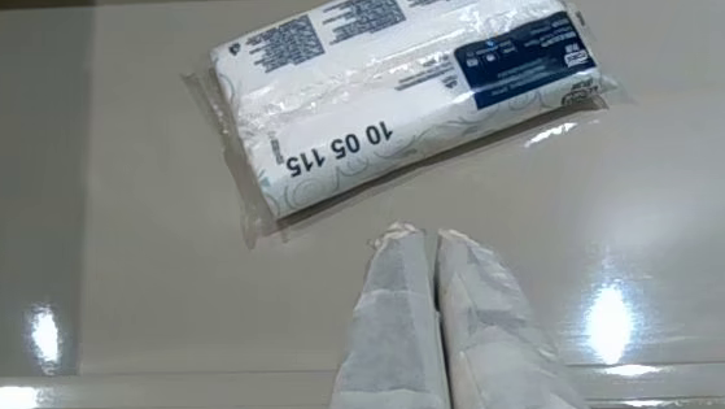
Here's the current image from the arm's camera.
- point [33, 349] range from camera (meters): 0.448
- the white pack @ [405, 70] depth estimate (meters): 0.448
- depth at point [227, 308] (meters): 0.452
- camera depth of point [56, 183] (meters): 0.476
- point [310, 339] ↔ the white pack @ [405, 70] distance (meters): 0.148
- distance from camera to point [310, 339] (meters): 0.445
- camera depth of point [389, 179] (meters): 0.471
